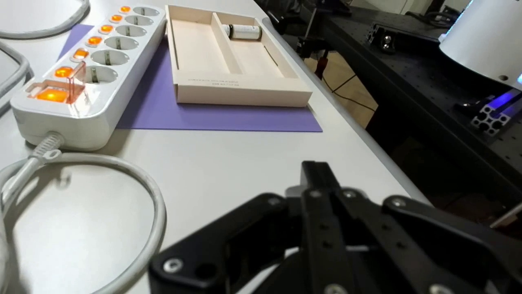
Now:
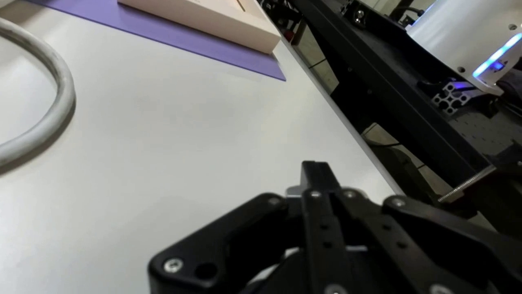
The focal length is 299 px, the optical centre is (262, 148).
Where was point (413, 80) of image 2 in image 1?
[449, 102]
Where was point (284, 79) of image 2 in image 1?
[321, 130]
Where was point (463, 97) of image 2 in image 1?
[502, 117]
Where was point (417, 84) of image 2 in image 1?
[454, 106]
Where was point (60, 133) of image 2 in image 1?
[162, 241]
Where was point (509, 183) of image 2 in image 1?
out of view
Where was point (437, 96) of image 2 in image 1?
[475, 118]
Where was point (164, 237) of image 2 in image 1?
out of view
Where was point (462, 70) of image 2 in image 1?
[505, 78]
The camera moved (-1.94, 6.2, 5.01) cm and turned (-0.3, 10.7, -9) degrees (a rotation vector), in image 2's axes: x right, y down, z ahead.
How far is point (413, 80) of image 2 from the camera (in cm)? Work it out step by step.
Same point in image 1: (449, 102)
Lens distortion: small
Without the rotation = (449, 102) rotated by (0.3, -10.7, 9) degrees = (383, 128)
Disparity in y = 128 - 80 = 48 px
Pixels from centre = 128 - 148 = -20 px
Depth = (focal length * move down - pixels from centre * move ahead) / disparity = (299 * 6.2 - (-20) * 5.01) / 48 = (1853.8 - (-100.2)) / 48 = 1954 / 48 = 40.7 cm
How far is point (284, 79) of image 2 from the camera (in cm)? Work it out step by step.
Same point in image 1: (321, 130)
Lens distortion: small
Without the rotation = (321, 130) rotated by (0.3, -10.7, 9) degrees = (267, 134)
Disparity in y = 134 - 79 = 55 px
Pixels from centre = 134 - 148 = -14 px
Depth = (focal length * move down - pixels from centre * move ahead) / disparity = (299 * 6.2 - (-14) * 5.01) / 55 = (1853.8 - (-70.14)) / 55 = 1923.94 / 55 = 35.0 cm
